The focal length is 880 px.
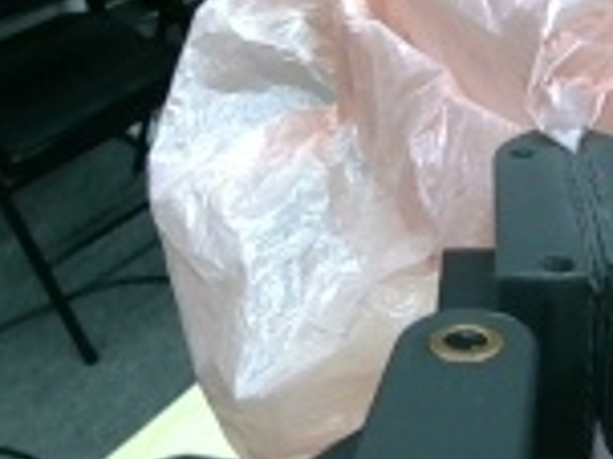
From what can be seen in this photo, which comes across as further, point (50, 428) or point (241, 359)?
point (50, 428)

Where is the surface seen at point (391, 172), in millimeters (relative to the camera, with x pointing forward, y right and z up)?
(130, 13, 8)

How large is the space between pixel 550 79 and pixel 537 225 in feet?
0.170

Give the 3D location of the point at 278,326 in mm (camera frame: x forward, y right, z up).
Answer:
(122, -3, -13)

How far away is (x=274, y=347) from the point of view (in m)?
0.121

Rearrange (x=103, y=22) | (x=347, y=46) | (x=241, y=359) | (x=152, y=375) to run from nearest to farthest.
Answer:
(x=241, y=359) < (x=347, y=46) < (x=152, y=375) < (x=103, y=22)

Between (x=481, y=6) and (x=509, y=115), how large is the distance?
0.066 feet

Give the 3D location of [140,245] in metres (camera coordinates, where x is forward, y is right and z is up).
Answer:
(1.912, -0.326, -0.029)

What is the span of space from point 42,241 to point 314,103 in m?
1.887

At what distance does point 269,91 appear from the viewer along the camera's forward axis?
0.157 m

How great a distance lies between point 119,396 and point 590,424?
158.2cm

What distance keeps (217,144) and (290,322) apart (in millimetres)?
41

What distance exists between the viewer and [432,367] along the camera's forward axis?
69 mm

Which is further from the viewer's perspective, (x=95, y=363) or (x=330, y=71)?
(x=95, y=363)

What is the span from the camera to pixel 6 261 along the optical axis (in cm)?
194.9

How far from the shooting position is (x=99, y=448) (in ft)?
5.018

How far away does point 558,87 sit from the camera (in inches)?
5.07

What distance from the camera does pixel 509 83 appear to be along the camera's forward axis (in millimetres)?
133

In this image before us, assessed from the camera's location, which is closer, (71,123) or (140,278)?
(71,123)

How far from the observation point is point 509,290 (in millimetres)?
79

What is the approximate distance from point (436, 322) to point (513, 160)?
35 millimetres

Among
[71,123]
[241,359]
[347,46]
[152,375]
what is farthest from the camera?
[152,375]

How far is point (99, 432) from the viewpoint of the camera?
5.098ft
